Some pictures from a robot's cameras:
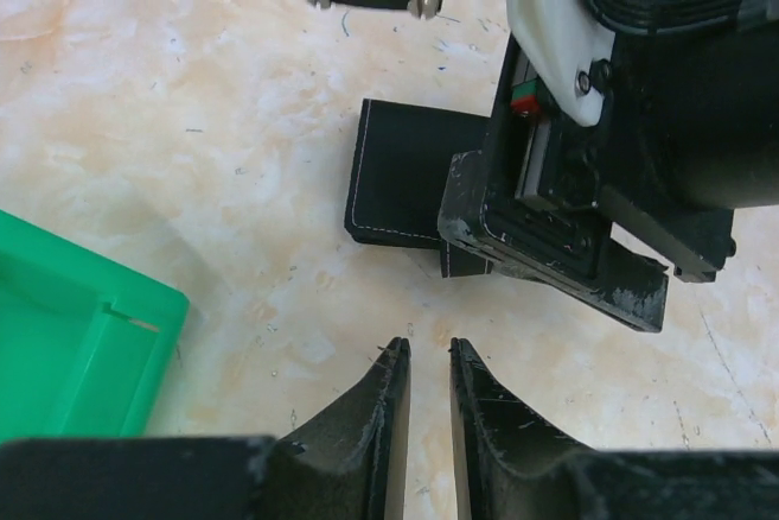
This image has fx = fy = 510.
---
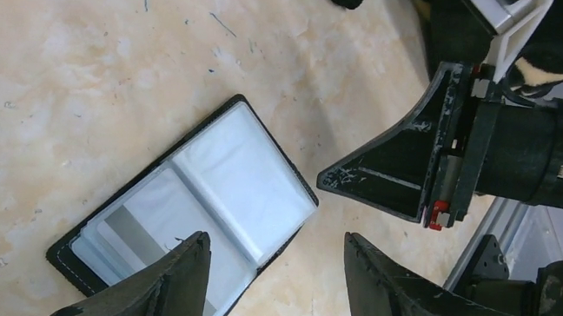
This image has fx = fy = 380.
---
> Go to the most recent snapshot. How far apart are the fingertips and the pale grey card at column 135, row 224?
9.6 centimeters
